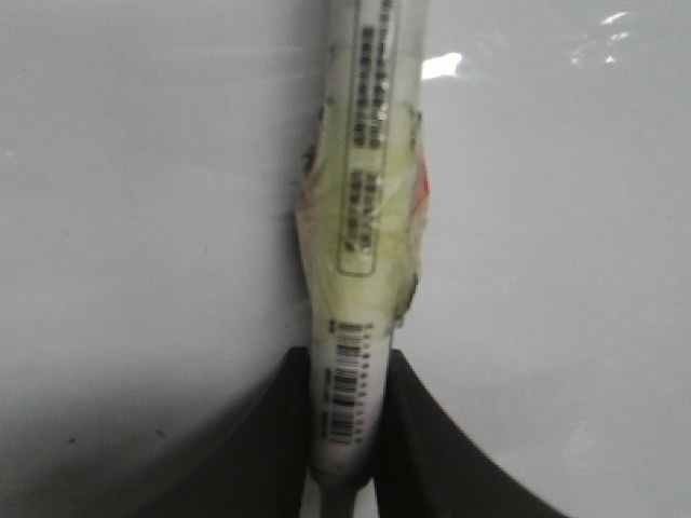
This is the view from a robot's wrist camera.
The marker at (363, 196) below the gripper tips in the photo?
No.
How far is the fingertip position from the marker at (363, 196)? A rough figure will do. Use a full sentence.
The marker at (363, 196) is located 5 cm from the end effector's fingertips.
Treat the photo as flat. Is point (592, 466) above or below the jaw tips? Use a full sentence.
In the photo, point (592, 466) is below the jaw tips.
